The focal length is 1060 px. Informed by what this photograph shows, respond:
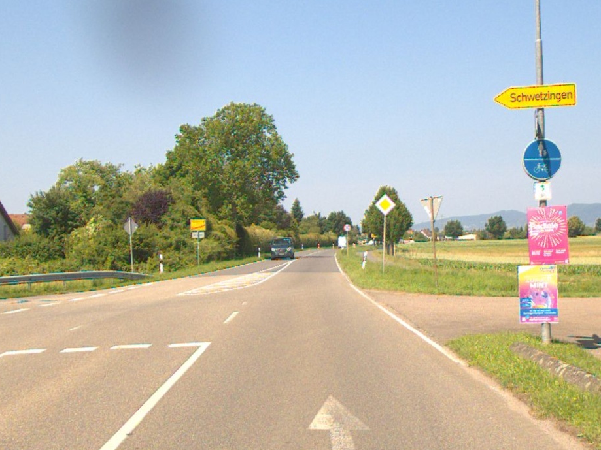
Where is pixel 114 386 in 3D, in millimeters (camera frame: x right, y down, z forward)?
(-1947, 1620, 11147)

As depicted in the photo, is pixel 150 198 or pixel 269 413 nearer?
pixel 269 413

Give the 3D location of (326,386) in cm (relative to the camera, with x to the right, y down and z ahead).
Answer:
(26, 159, 1086)

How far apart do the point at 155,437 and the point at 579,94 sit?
392 inches

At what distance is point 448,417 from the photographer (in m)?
8.92

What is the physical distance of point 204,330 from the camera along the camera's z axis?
709 inches

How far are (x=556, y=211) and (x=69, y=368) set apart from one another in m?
7.56

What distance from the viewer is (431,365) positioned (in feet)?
40.7

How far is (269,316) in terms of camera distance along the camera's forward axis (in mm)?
21058

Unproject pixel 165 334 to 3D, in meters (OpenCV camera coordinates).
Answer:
(-2.21, 1.73, 17.45)

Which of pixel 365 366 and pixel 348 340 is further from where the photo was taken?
pixel 348 340

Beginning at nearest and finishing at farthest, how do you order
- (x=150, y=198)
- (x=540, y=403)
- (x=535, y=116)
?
(x=540, y=403)
(x=535, y=116)
(x=150, y=198)

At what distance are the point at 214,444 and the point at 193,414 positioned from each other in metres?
1.40

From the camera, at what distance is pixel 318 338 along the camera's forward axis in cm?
1608

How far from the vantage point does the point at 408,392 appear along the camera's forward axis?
34.0ft

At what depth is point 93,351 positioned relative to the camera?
50.1 feet

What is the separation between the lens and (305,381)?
37.0 ft

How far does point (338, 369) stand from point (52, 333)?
328 inches

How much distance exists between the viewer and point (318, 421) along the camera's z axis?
28.9 feet

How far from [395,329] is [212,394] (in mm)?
7309

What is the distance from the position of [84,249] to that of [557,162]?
61.3m

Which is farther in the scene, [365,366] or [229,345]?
[229,345]

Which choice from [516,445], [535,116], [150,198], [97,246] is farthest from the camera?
[150,198]
